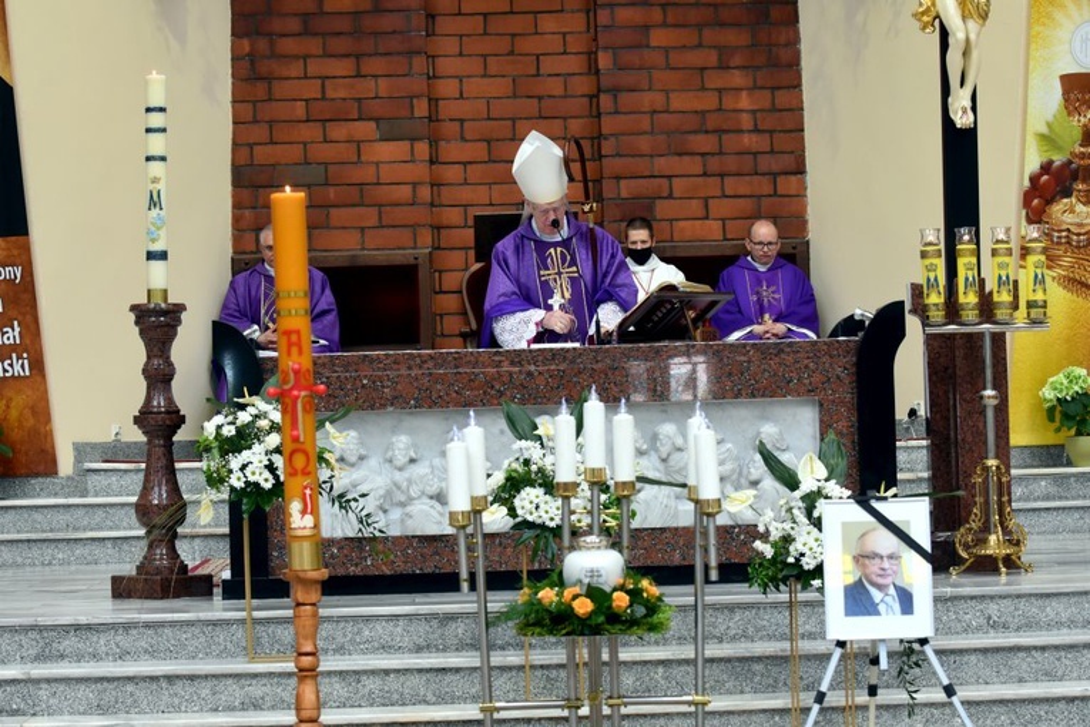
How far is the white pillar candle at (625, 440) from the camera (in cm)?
850.4
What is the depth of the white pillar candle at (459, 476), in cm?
827.3
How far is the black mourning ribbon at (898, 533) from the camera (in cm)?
929.7
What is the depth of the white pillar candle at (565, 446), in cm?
851.6
